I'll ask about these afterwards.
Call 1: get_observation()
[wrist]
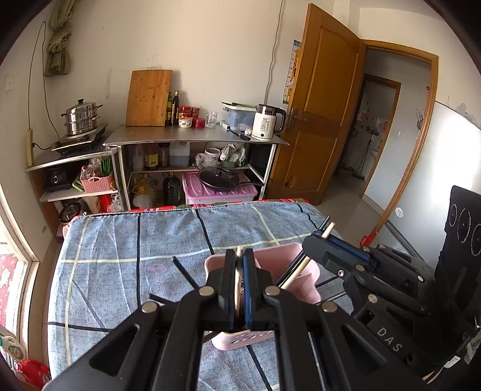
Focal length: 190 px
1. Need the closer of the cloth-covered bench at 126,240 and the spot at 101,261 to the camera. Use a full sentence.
Looking at the cloth-covered bench at 126,240 and the spot at 101,261, the camera sits closer to the spot at 101,261.
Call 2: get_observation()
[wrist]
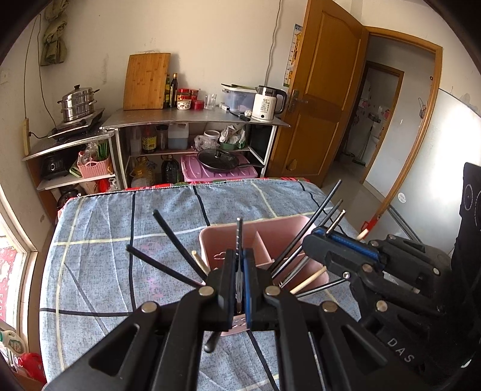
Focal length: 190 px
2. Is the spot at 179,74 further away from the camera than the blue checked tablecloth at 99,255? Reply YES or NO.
YES.
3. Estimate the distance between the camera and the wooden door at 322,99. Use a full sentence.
Measured from the camera, the wooden door at 322,99 is 121.4cm away.
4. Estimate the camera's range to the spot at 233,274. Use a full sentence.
The camera is separated from the spot at 233,274 by 9.4cm.
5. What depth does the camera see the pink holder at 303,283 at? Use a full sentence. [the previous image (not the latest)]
The distance between the lens and the pink holder at 303,283 is 24.8cm.
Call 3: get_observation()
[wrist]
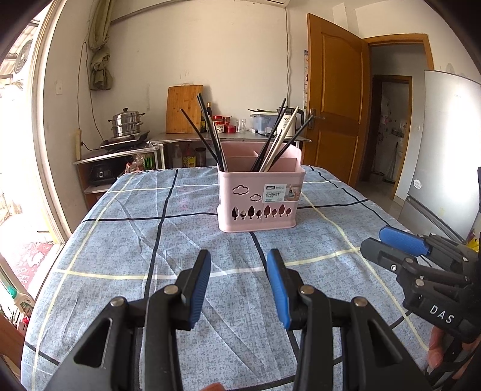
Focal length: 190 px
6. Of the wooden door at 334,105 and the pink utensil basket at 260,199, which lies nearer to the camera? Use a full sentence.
Depth-wise, of the wooden door at 334,105 and the pink utensil basket at 260,199, the nearer is the pink utensil basket.
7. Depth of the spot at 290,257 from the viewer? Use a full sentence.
The picture puts the spot at 290,257 at a depth of 26.6cm.
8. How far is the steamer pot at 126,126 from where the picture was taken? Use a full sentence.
Measured from the camera, the steamer pot at 126,126 is 109.9cm away.
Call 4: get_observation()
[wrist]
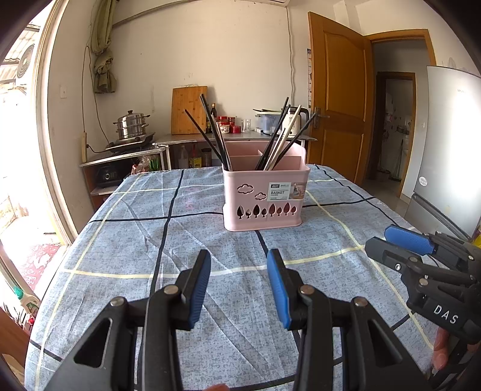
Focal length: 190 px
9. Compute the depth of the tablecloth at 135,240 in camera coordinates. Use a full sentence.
The tablecloth at 135,240 lies at roughly 28.8cm from the camera.
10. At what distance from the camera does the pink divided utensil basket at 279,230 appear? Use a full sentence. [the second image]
From the look of it, the pink divided utensil basket at 279,230 is 24.2cm from the camera.
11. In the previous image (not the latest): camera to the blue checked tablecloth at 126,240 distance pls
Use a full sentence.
From the lens, the blue checked tablecloth at 126,240 is about 27.9cm away.
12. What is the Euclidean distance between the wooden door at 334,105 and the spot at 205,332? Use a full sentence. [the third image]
The spot at 205,332 lies at a distance from the wooden door at 334,105 of about 176.0cm.
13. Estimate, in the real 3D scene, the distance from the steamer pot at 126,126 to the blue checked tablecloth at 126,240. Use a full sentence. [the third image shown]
In the real scene, the steamer pot at 126,126 and the blue checked tablecloth at 126,240 are separated by 122.3cm, point to point.
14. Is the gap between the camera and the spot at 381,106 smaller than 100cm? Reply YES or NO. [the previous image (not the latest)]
NO.
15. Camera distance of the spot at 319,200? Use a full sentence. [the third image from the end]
The depth of the spot at 319,200 is 53.0cm.
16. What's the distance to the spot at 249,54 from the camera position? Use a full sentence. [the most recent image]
The picture puts the spot at 249,54 at a depth of 126.6cm.
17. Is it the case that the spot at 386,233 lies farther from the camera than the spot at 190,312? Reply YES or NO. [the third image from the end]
YES.
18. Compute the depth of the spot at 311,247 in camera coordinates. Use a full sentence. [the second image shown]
The spot at 311,247 sits 11.8cm from the camera.
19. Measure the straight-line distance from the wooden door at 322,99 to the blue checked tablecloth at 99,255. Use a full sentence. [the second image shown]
The vector from the wooden door at 322,99 to the blue checked tablecloth at 99,255 has a length of 165.6cm.
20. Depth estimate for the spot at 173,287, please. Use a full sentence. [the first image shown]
The distance between the lens and the spot at 173,287 is 30.5cm.
